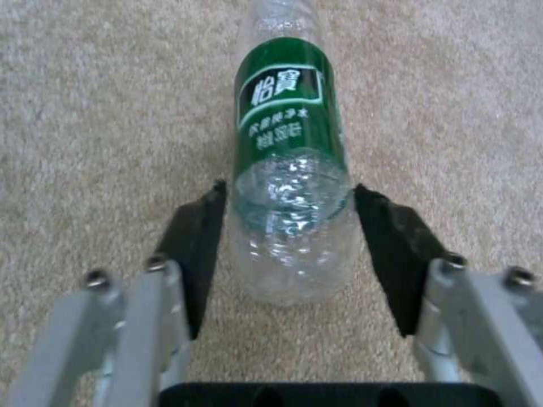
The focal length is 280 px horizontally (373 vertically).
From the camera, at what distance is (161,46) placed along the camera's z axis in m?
0.18

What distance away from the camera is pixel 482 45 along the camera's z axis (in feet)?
1.05

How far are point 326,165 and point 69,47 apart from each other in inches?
6.28

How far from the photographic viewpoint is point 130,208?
0.476 ft

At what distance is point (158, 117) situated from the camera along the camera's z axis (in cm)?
16.5

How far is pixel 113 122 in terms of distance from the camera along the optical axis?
156 mm

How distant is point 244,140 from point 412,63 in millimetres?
223

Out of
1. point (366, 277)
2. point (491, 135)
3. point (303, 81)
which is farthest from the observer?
point (491, 135)

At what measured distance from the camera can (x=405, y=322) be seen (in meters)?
0.09

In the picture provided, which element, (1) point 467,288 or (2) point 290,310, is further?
(2) point 290,310

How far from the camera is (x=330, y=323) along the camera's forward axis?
0.527 ft

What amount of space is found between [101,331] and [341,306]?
13.0 centimetres

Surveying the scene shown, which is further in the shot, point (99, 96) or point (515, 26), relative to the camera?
point (515, 26)

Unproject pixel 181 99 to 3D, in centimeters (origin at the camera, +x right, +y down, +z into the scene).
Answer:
(-5.7, -5.0, 17.3)

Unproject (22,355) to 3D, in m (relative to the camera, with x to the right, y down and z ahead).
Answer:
(-0.104, 0.047, 0.115)

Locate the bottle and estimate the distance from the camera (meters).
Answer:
[285,113], 0.115 meters

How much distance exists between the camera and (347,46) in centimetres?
24.0

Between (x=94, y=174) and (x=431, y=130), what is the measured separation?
0.26 metres
